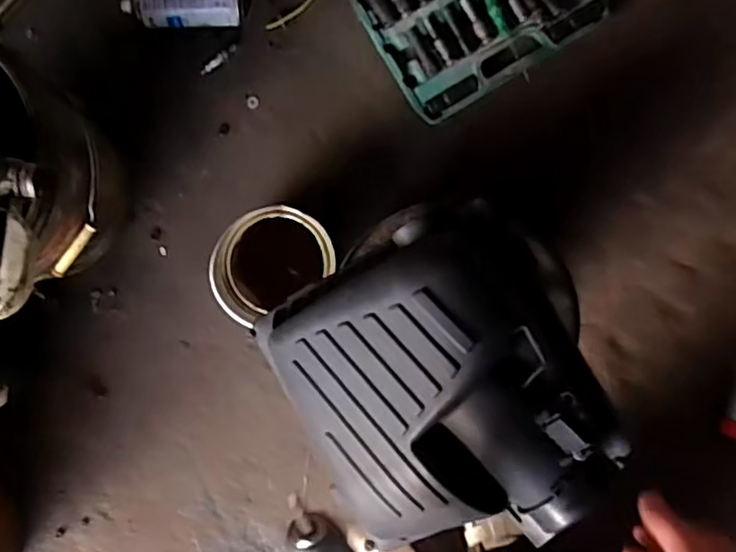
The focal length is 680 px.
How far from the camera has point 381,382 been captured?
53.8 cm

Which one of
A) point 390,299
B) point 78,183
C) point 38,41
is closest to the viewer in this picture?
point 390,299

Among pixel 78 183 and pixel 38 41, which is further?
pixel 38 41

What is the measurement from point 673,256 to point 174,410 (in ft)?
2.68

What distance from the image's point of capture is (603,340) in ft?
3.62

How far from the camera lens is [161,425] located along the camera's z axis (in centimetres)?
108.5

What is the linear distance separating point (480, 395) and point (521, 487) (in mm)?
81

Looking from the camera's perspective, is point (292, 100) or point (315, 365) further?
point (292, 100)

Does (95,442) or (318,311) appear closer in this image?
(318,311)

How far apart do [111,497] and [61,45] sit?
0.73m

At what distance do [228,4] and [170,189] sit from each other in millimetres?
295

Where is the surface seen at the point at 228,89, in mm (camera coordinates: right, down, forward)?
(-224, -296, 1071)

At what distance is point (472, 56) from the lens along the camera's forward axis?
1.06 meters

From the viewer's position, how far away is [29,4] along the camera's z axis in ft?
3.42

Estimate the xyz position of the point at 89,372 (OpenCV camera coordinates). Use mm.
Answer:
(-459, 160, 1070)

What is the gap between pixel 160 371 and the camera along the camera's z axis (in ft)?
3.56

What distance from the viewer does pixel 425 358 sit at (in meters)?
0.52

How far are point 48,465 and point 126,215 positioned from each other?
435 millimetres

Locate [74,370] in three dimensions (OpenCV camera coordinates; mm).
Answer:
(-484, 155, 1067)

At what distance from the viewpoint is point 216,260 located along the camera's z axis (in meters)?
0.92

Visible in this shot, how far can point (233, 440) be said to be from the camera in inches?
42.46

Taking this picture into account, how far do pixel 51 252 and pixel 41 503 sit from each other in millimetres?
493

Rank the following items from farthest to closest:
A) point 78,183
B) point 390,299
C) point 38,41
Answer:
point 38,41
point 78,183
point 390,299
